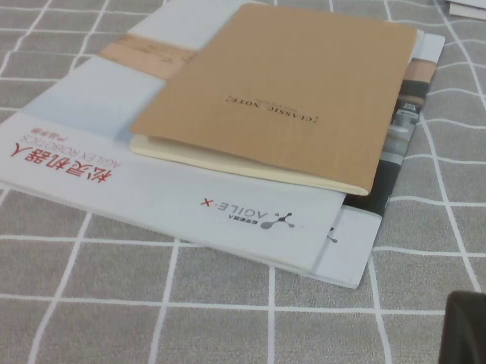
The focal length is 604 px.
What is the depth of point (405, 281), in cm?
28.8
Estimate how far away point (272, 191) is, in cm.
32.7
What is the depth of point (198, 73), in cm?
40.4
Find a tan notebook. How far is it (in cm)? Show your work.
Location: (277, 95)
Endpoints: (191, 60), (391, 111)
Size in the image = sqrt((391 - 191)^2 + (111 - 60)^2) = 206 px
True size ≈ 14.1 cm
Distance from the camera = focal length * true size / size in the image = 604 * 14.1 / 206 = 41.3 cm
